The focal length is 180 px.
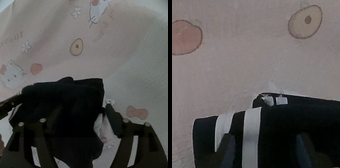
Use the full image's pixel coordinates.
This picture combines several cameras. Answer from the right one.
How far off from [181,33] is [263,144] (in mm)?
225

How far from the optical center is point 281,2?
11.05 inches

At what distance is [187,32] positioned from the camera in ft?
0.867

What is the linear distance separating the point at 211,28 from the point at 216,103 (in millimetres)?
125

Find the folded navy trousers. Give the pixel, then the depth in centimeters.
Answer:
(327, 131), 12.3 centimeters

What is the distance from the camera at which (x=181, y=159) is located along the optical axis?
17.8 centimetres

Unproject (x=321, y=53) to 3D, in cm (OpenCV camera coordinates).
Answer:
(11.5, -5.5, 30.1)

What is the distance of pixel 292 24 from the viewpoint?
29.7 centimetres

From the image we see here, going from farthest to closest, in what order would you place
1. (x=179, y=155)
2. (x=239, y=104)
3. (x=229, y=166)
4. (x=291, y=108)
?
(x=239, y=104) > (x=179, y=155) > (x=291, y=108) > (x=229, y=166)

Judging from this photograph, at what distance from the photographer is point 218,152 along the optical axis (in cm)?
9.8

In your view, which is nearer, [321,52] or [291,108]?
[291,108]

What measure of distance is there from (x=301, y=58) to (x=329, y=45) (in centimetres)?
5.9

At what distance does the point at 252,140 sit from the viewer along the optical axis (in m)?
0.116

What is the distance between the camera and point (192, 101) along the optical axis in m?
0.225

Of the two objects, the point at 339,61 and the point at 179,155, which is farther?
the point at 339,61

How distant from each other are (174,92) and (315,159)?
0.652 feet

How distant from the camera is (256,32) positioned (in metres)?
0.297

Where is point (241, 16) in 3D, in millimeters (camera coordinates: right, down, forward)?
(-25, -110, 282)
